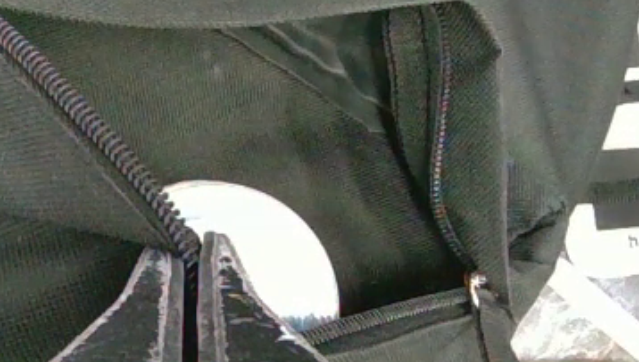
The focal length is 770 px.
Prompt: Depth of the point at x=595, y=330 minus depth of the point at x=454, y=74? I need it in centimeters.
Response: Around 15.0 cm deeper.

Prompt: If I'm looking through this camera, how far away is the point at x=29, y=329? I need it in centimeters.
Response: I'd estimate 16.5 cm.

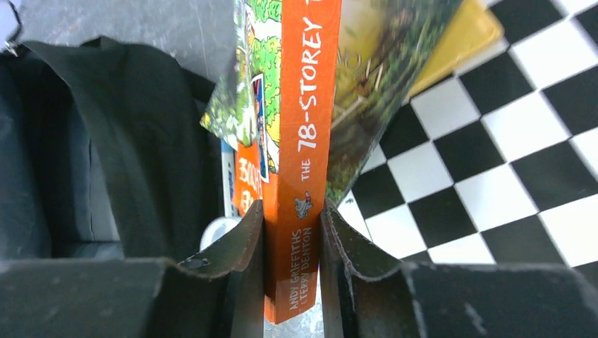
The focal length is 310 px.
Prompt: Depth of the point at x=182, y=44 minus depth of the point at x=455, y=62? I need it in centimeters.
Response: Around 15.8 cm deeper.

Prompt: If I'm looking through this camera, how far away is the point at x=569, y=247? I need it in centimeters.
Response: I'd estimate 19.0 cm.

